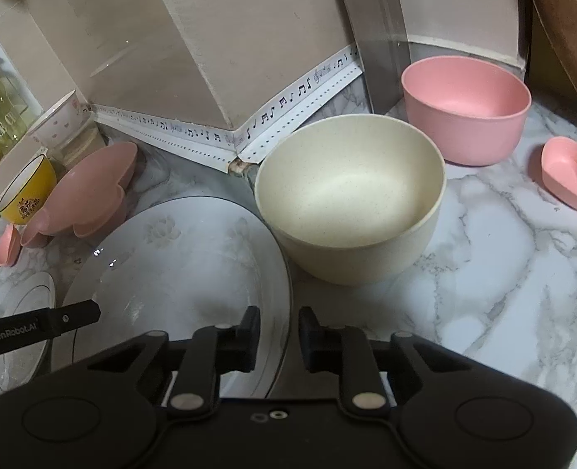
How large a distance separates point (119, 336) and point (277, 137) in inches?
7.15

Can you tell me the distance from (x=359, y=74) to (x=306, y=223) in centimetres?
14.4

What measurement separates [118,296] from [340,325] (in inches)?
6.48

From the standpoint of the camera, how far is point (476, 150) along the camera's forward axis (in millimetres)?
192

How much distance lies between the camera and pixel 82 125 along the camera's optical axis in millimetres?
394

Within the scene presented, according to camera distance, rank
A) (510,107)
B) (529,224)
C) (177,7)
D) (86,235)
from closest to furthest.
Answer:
(177,7), (529,224), (510,107), (86,235)

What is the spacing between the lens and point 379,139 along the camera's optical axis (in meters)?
0.20

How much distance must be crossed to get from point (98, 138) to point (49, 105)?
14.4 centimetres

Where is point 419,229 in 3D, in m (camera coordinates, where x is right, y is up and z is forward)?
(0.062, 0.003, 0.136)

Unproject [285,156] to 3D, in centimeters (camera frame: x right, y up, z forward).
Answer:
(-0.2, 5.2, 20.1)

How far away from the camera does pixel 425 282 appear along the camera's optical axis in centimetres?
17.4

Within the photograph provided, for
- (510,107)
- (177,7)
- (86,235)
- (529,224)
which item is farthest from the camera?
(86,235)

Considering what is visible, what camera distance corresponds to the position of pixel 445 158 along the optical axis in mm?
217

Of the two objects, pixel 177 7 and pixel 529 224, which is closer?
pixel 177 7

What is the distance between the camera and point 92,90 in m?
0.37

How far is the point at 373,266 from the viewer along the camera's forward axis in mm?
154

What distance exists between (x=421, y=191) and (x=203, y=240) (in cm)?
15.9

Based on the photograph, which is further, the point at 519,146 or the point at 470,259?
the point at 519,146

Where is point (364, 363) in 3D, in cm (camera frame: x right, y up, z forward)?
(2.0, -3.3, 7.3)

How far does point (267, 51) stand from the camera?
18.5cm

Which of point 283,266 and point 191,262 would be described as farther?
point 191,262

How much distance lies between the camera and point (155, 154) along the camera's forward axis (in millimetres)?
317

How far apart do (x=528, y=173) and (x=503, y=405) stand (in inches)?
9.04
